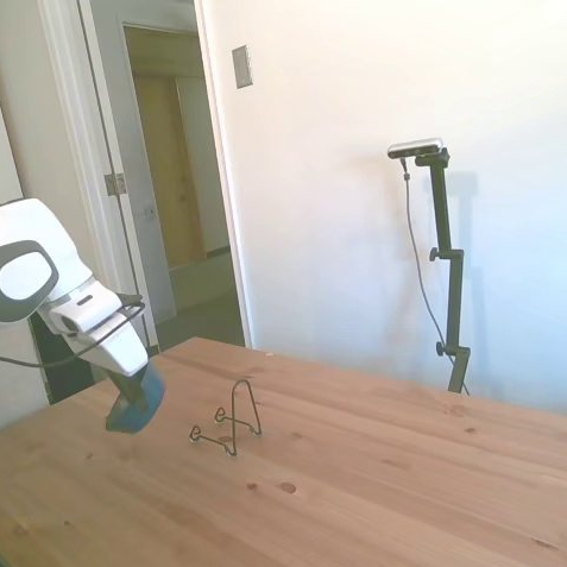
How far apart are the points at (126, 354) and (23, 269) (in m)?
0.16
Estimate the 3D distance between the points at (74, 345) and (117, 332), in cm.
15.6
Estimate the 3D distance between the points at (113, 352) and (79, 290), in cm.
9.7
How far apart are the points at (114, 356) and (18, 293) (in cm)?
13.5
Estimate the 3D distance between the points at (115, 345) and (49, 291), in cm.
10.3
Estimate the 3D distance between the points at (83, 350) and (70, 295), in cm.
11.5
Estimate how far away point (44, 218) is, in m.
0.59
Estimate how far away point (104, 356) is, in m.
0.63
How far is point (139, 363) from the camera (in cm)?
61.0
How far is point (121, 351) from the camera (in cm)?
59.5
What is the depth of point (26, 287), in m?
0.54
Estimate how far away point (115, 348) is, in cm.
59.1
